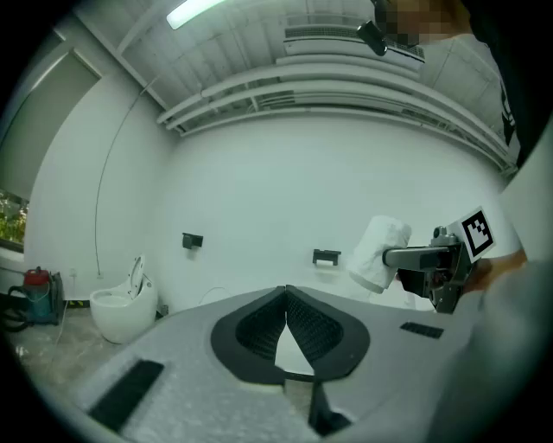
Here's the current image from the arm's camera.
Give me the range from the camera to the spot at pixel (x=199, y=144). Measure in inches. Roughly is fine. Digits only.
57
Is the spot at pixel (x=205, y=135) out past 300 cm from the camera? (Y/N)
N
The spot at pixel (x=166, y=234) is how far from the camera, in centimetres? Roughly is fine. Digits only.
120
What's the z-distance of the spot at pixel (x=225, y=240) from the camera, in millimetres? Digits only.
1025
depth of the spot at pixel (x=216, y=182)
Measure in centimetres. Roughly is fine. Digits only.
119
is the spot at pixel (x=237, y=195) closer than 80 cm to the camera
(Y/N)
N
